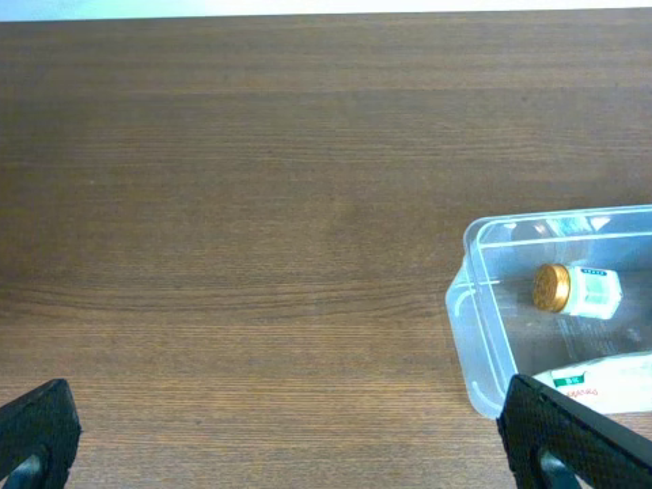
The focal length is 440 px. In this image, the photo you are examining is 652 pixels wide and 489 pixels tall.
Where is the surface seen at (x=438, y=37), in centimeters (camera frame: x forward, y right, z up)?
(56.4, 14.0, 26.0)

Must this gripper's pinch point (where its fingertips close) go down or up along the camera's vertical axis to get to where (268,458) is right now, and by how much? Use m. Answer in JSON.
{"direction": "down", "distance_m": 0.124}

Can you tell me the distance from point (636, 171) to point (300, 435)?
0.424 metres

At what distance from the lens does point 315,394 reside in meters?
0.346

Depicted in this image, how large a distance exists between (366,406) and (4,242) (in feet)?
1.193

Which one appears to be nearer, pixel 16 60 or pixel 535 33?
pixel 16 60

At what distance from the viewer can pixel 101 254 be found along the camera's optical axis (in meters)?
0.395

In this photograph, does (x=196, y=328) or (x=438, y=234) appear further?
(x=438, y=234)

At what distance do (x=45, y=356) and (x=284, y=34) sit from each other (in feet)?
1.484

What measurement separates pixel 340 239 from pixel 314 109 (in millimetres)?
169

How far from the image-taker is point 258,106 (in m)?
0.494

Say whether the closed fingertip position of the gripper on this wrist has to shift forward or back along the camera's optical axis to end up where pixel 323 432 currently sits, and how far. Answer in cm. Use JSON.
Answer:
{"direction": "forward", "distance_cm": 23.8}

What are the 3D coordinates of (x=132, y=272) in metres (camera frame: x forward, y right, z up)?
(0.388, -0.176, -0.025)

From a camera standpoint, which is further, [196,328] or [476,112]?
[476,112]

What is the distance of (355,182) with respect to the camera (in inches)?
17.63

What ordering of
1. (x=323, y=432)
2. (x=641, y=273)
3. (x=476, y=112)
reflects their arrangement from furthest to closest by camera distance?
(x=476, y=112), (x=641, y=273), (x=323, y=432)

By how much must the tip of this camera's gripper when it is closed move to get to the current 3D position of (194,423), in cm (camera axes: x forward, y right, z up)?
(23.5, -9.2, -10.3)

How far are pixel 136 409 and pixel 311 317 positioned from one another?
0.157m

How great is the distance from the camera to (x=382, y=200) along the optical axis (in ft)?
1.440

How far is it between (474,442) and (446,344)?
0.247ft

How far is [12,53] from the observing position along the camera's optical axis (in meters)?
0.522

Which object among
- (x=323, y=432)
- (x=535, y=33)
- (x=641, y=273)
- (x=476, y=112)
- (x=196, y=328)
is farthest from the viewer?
(x=535, y=33)

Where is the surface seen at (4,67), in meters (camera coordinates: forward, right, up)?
(0.509, -0.395, 0.218)

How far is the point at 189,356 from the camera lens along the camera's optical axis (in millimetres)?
354

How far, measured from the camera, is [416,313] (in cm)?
38.4

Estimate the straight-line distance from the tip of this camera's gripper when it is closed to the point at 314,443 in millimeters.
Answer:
261

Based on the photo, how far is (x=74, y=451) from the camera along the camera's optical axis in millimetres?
92
